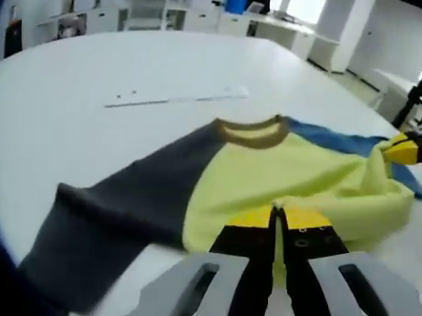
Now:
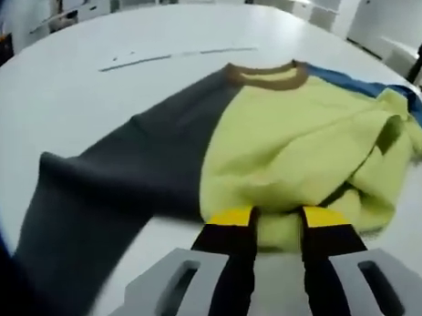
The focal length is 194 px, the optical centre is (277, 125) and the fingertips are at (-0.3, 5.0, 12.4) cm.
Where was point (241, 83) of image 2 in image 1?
[224, 139]
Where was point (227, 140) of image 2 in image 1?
[208, 193]
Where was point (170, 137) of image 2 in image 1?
[164, 184]
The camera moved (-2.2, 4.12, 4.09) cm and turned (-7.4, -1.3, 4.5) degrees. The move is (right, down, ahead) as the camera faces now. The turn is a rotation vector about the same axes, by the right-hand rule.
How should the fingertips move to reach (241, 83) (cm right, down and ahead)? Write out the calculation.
Same point in image 1: (224, 139)
Lens distortion: small
Corrected for the turn = (224, 139) rotated by (7.4, 1.3, -4.5) degrees = (229, 118)
Disparity in y = 118 - 83 = 35 px
Pixels from centre = 118 - 125 = -7 px
Depth = (focal length × move down - pixels from centre × move ahead) / disparity = (194 × 4.12 - (-7) × 4.09) / 35 = (799.28 - (-28.63)) / 35 = 827.91 / 35 = 23.7 cm
Right of the camera ≈ -4.6 cm
Down from the camera ≈ -5.3 cm
Offset = (right, down, depth) - fingertips = (-4.6, -5.3, 23.7) - (-0.3, 5.0, 12.4) = (-4.3, -10.3, 11.3) cm
Would closing now pinch that exact spot? no
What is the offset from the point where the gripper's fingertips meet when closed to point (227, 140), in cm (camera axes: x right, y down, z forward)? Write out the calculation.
Same point in image 1: (208, 193)
Lens distortion: too large to triangulate
Depth ≈ 15.9 cm
Right of the camera = (x - centre x) × depth / focal length = (227 - 277) × 15.9 / 194 = -4.1 cm
Down from the camera = (y - centre y) × depth / focal length = (140 - 125) × 15.9 / 194 = 1.2 cm
Offset = (right, down, depth) - fingertips = (-4.1, 1.2, 15.9) - (-0.3, 5.0, 12.4) = (-3.8, -3.8, 3.5) cm
Would closing now pinch that exact spot? no
